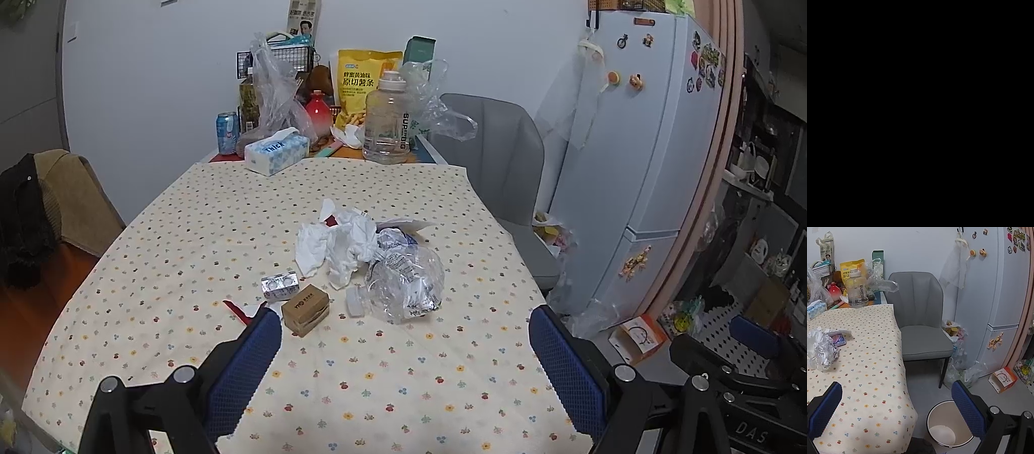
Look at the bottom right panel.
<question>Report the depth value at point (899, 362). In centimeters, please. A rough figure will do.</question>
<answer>38 centimeters.</answer>
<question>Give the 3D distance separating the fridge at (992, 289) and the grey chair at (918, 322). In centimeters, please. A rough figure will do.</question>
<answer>70 centimeters.</answer>
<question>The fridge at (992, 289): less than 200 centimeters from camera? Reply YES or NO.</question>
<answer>YES.</answer>
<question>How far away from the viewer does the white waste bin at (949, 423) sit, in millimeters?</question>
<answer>697 millimeters.</answer>
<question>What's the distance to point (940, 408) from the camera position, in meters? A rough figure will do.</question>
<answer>0.62 meters.</answer>
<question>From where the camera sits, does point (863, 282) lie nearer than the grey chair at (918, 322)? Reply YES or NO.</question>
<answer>YES.</answer>
